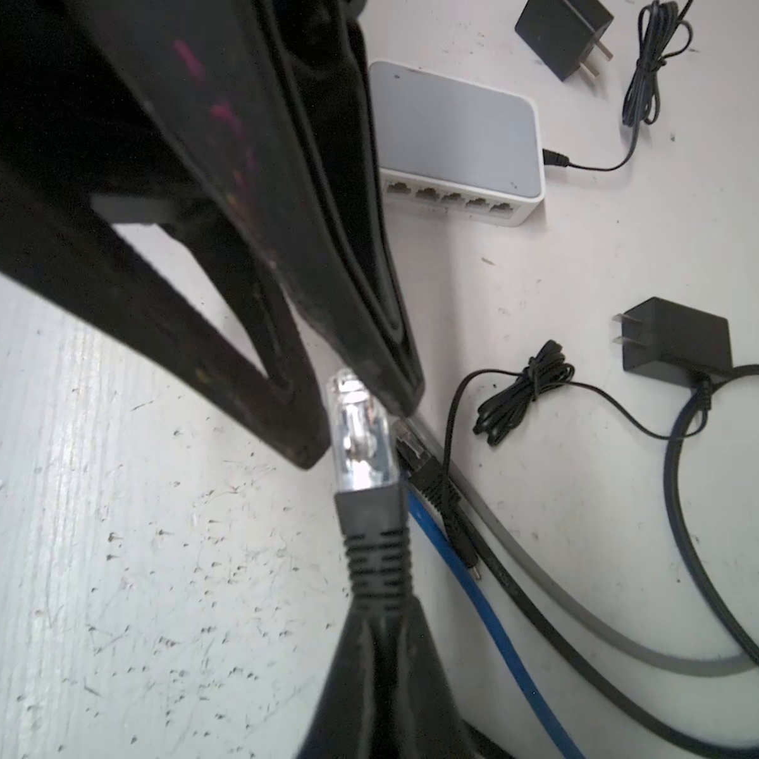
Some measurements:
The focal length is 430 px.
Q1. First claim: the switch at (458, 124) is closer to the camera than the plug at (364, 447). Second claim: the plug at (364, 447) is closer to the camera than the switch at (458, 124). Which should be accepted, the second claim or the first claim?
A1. The second claim.

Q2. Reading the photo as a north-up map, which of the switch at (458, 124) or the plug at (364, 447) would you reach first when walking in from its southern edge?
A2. The plug.

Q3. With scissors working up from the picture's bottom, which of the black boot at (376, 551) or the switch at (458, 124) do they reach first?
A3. The black boot.

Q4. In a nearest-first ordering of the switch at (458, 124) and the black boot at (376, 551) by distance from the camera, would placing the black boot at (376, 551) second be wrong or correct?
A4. Wrong.

